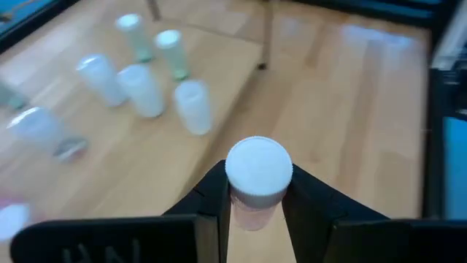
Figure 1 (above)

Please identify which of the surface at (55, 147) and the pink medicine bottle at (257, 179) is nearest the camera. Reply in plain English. That's the pink medicine bottle at (257, 179).
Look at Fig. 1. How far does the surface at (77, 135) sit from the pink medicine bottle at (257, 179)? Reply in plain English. That's roughly 278 millimetres.
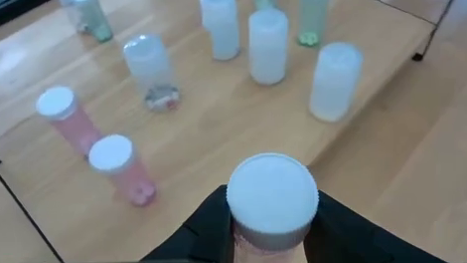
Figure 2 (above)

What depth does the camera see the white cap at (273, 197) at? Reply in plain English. Looks like 91 millimetres.
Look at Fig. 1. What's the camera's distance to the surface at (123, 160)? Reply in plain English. Estimated at 265 millimetres.
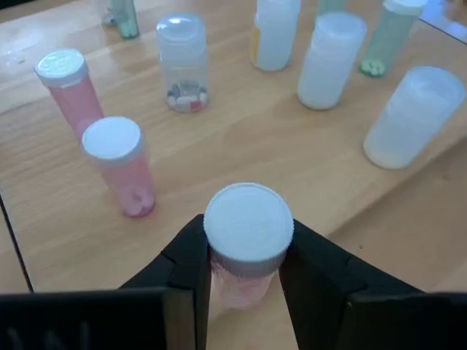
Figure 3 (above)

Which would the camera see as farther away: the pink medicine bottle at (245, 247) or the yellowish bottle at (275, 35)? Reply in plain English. That's the yellowish bottle.
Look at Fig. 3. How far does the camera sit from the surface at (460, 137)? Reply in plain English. It's roughly 241 millimetres from the lens.
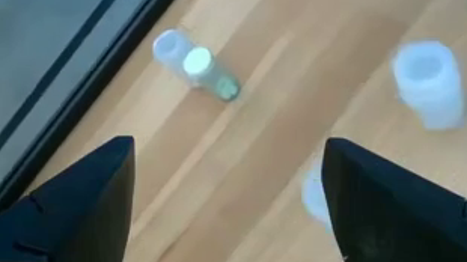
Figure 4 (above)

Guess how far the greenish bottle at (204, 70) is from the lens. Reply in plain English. Maybe 401 millimetres.
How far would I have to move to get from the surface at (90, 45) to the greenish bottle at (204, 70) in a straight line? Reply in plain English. ~1656 millimetres
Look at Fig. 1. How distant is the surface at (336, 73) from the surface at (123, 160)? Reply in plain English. Approximately 346 millimetres.
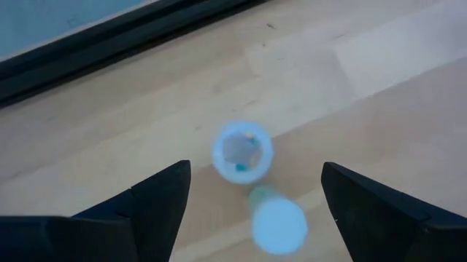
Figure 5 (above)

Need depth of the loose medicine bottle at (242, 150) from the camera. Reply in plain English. Roughly 117 millimetres from the viewpoint.
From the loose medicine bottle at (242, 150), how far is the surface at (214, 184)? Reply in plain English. Roughly 67 millimetres in a straight line.
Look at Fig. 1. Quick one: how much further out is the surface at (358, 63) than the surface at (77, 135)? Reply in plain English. Estimated 120 millimetres.
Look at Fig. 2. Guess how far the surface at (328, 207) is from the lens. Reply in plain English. Estimated at 84 millimetres.
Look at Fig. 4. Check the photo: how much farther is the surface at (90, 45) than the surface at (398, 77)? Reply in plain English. I'd say 1649 millimetres.
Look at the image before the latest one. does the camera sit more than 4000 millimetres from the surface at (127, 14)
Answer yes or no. No
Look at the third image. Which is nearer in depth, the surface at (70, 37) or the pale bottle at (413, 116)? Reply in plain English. Closer: the pale bottle at (413, 116)
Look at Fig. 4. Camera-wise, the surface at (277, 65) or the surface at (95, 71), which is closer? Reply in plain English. Closer: the surface at (277, 65)
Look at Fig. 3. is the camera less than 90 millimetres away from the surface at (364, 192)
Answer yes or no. No
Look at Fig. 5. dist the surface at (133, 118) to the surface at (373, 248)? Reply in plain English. Roughly 165 millimetres.
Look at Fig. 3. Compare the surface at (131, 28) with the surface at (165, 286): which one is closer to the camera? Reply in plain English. That's the surface at (165, 286).
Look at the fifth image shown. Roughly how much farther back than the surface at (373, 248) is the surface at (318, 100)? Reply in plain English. The surface at (318, 100) sits 107 millimetres further back.
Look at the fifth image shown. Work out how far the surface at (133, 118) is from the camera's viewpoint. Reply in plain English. About 176 millimetres from the camera.
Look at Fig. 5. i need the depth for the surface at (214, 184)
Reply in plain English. Around 174 millimetres.
